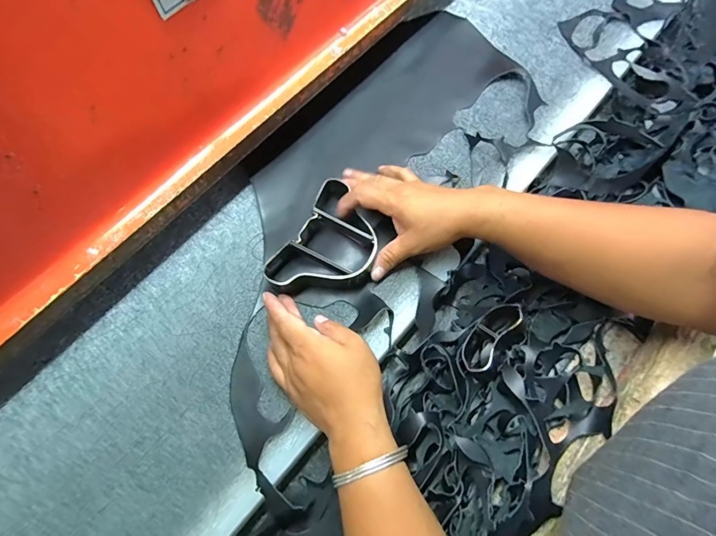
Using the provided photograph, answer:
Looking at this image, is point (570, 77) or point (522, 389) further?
point (570, 77)

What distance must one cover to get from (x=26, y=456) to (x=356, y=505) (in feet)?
1.060

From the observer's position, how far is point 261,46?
1.279 feet

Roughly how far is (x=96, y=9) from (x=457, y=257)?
0.371m

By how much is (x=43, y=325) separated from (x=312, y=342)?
10.09 inches

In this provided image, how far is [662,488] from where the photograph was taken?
0.619ft

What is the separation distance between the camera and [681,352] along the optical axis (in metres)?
0.352

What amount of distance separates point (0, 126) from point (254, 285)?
0.771 feet

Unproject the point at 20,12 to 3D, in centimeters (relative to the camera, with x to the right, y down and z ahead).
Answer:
(-20.9, -15.9, 23.7)

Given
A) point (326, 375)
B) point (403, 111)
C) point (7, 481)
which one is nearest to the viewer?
point (326, 375)

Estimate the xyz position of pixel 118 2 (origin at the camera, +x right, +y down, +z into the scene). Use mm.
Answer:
(-171, -190, 274)

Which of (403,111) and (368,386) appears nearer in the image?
(368,386)

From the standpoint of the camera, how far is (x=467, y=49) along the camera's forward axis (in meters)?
0.552

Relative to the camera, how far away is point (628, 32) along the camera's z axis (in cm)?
54.4

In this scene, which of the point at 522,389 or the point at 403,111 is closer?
the point at 522,389

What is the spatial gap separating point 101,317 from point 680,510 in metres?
0.486

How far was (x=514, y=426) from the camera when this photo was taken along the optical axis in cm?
36.3

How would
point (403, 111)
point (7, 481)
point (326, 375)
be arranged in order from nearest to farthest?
point (326, 375), point (7, 481), point (403, 111)

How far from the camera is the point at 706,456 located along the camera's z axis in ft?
0.601

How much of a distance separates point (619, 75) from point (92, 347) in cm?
72.8

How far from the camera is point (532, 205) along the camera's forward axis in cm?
35.6

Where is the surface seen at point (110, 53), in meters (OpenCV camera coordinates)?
(-0.187, -0.162, 0.289)

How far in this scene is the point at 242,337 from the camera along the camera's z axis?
1.305ft
